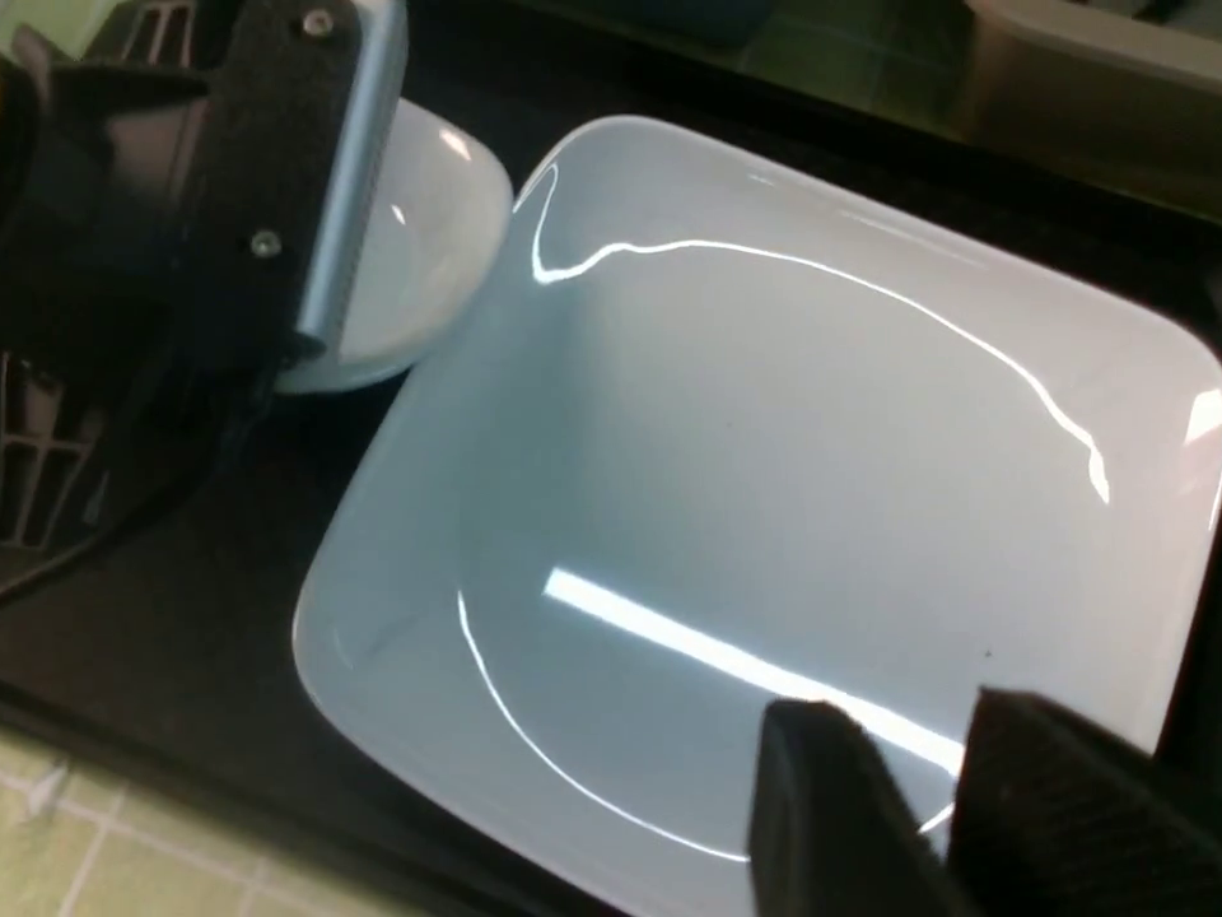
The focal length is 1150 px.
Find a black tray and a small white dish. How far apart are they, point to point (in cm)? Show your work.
Black tray: at (134, 666), depth ≈ 35.8 cm
Small white dish: at (796, 456), depth ≈ 37.9 cm
Offset across the image ≈ 22.0 cm
Depth offset = 37.9 - 35.8 = 2.1 cm
Distance = sqrt(offset across the image^2 + depth offset^2) = sqrt(22.0^2 + 2.1^2) = 22.1 cm
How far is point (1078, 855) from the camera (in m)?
0.10
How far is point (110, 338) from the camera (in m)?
0.21
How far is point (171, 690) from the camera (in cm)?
35.5
